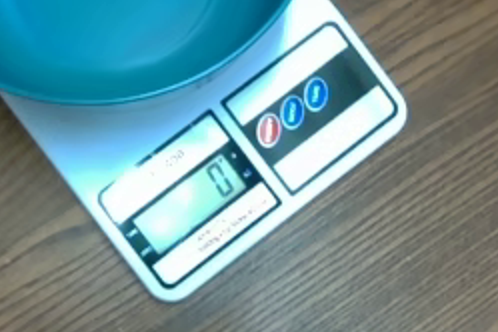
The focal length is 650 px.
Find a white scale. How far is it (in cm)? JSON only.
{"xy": [195, 165], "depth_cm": 30.3}
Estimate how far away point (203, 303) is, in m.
0.314
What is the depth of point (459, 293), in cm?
31.5
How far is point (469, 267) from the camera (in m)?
0.316
